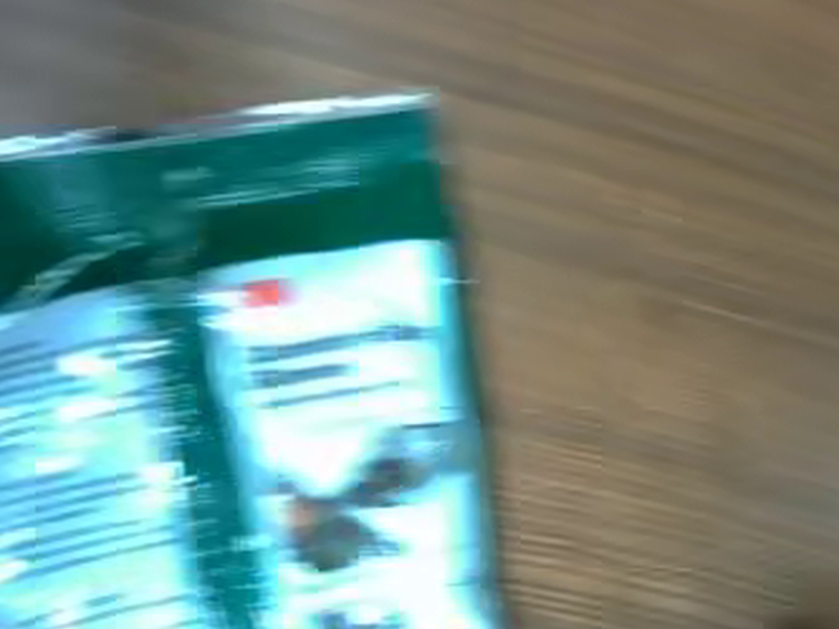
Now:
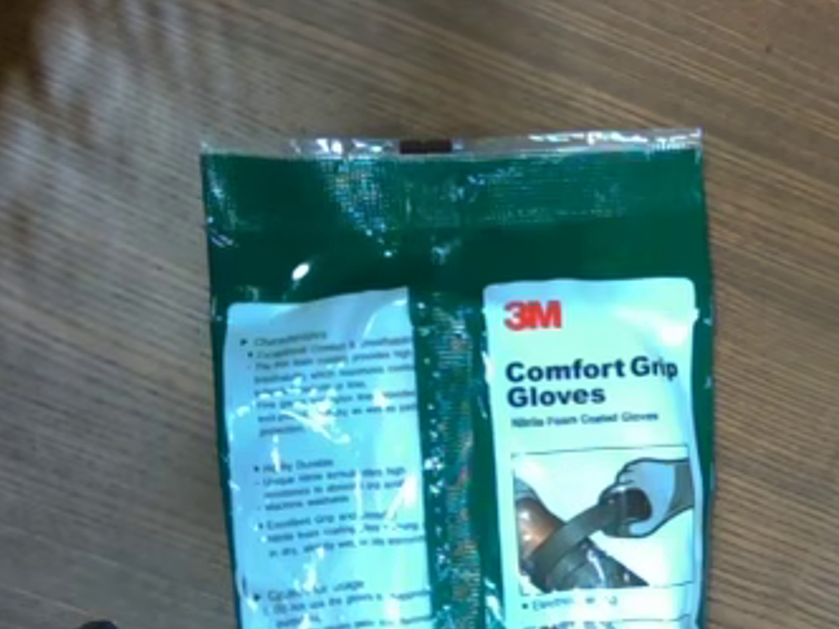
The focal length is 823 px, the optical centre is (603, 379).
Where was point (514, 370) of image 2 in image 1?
[250, 353]
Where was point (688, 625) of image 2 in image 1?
[478, 587]
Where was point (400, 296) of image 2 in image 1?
[119, 294]
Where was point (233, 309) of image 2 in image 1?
out of view
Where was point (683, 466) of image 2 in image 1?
[444, 427]
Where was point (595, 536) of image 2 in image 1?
[359, 511]
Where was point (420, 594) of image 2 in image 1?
[182, 598]
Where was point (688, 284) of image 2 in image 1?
[430, 244]
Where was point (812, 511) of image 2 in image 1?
[596, 456]
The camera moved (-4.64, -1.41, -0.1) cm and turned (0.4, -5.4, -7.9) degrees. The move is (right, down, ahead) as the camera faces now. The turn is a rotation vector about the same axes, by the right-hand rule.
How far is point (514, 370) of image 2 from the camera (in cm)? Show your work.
Same point in image 1: (250, 353)
Lens distortion: small
Without the rotation = (250, 353) rotated by (-0.4, 5.4, 7.9) degrees = (345, 318)
Disparity in x = 345 - 514 = -169 px
Pixels from centre = 345 - 603 = -258 px
Depth = (focal length · move right - pixels from centre · move ahead) / disparity = (823 · (-4.64) - (-258) · (-0.1)) / (-169) = (-3818.72 - 25.8) / (-169) = -3844.52 / (-169) = 22.7 cm
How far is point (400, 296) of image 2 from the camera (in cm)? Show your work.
Same point in image 1: (119, 294)
Lens distortion: small
Without the rotation = (119, 294) rotated by (-0.4, 5.4, 7.9) degrees = (233, 246)
Disparity in x = 233 - 400 = -167 px
Pixels from centre = 233 - 603 = -370 px
Depth = (focal length · move right - pixels from centre · move ahead) / disparity = (823 · (-4.64) - (-370) · (-0.1)) / (-167) = (-3818.72 - 37) / (-167) = -3855.72 / (-167) = 23.1 cm
